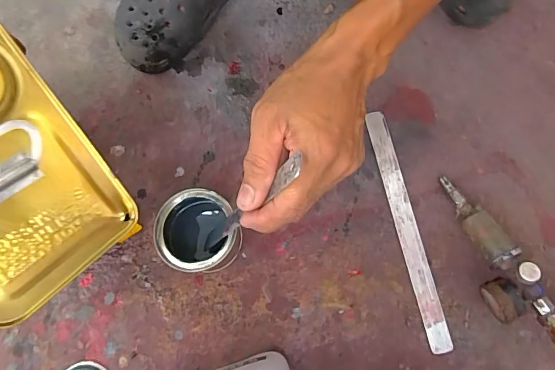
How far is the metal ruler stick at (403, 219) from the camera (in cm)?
46.5
